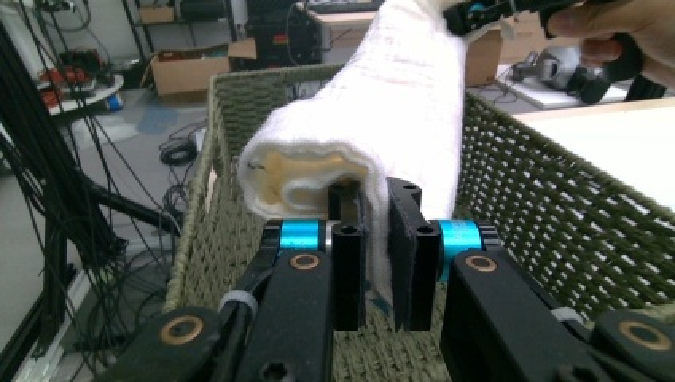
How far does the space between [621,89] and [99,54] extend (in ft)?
12.177

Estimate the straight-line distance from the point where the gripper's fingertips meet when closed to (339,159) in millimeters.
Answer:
20

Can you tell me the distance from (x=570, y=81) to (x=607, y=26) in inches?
99.25

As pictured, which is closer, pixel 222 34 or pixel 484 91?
pixel 484 91

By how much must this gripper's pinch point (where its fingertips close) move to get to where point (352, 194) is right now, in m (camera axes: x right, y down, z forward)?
(-0.005, -0.006, -0.007)

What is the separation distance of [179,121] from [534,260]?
7.574 ft

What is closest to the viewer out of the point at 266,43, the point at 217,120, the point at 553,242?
the point at 553,242

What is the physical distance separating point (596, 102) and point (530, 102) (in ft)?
1.253

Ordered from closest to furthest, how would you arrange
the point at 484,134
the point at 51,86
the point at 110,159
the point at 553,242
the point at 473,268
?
the point at 473,268 → the point at 553,242 → the point at 484,134 → the point at 110,159 → the point at 51,86

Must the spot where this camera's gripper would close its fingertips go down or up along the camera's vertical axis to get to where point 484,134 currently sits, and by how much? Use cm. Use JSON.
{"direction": "up", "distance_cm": 6.0}

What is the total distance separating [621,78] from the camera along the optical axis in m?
0.274

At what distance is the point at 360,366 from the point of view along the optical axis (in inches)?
9.33

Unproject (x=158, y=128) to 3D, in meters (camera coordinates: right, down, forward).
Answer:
(-1.115, -0.391, 2.138)

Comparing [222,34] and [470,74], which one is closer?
[470,74]

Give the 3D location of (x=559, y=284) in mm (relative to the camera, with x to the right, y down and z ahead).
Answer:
(165, 69, 256)

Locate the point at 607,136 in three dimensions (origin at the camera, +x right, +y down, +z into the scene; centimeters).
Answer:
(41.0, -8.4, 52.2)

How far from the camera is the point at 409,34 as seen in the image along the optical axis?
0.844 ft

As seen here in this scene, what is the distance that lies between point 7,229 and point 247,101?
1710 millimetres

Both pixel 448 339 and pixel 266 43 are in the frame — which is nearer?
pixel 448 339

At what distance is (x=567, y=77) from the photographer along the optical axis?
226.9cm

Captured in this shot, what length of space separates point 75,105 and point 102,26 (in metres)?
0.807

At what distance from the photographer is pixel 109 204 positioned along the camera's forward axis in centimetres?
109.3

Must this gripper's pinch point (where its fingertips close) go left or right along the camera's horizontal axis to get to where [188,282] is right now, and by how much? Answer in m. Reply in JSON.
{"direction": "left", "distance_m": 0.088}

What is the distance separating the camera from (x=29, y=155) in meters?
0.951

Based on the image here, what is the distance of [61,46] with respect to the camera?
96.55 inches

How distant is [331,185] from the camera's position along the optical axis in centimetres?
11.4

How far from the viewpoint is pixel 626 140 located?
508mm
